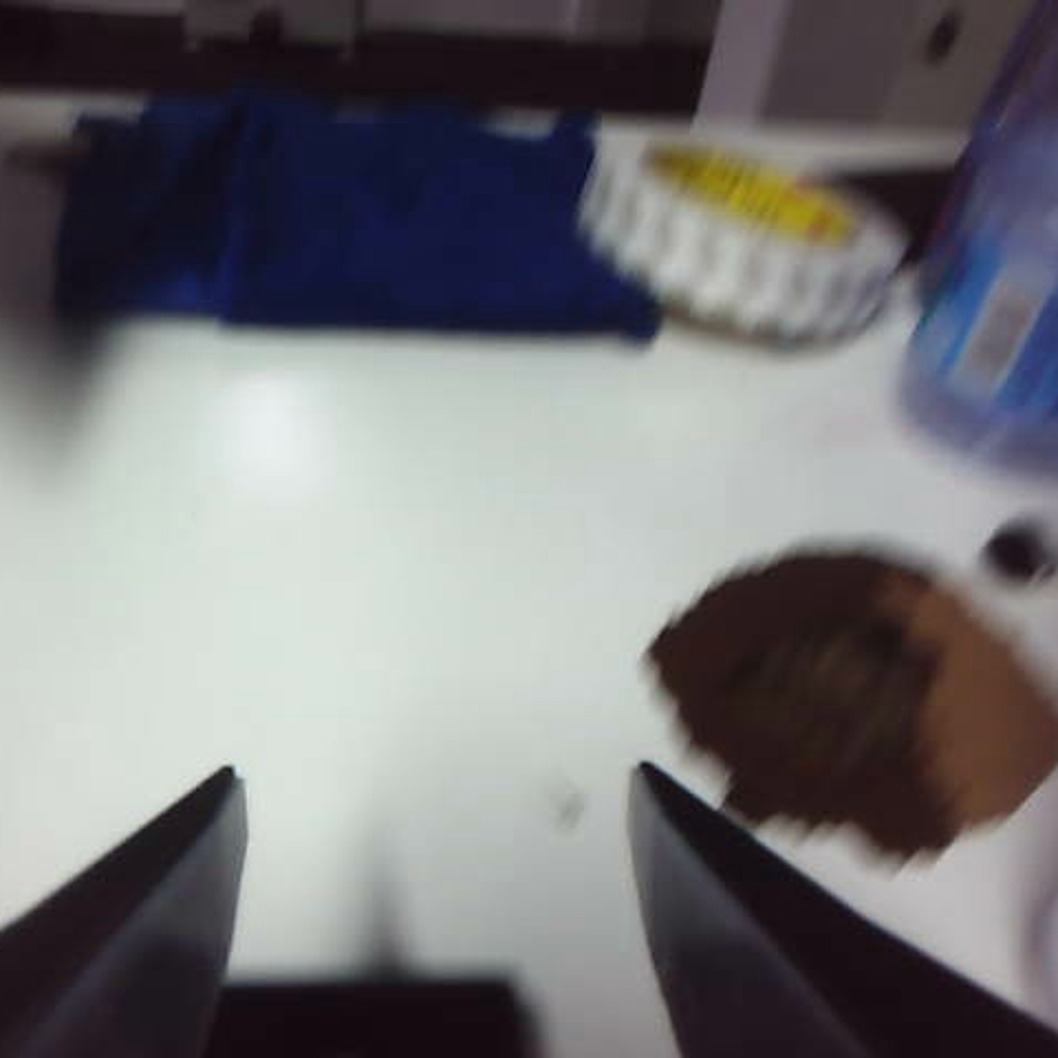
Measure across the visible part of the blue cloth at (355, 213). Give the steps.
Actual span ~ 19.4 cm
Edge pixels: (68, 200), (576, 224)
Span in pixels = sqrt((576 - 68)**2 + (224 - 200)**2) = 509 px
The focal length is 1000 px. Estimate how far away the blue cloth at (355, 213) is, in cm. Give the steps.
Depth = focal length * actual span / span in pixels = 1000 * 19.4 / 509 = 38.1 cm
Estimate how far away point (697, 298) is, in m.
0.34
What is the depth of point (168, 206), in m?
0.38
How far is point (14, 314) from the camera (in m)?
0.33
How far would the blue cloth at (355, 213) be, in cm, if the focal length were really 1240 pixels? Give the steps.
Depth = focal length * actual span / span in pixels = 1240 * 19.4 / 509 = 47.3 cm
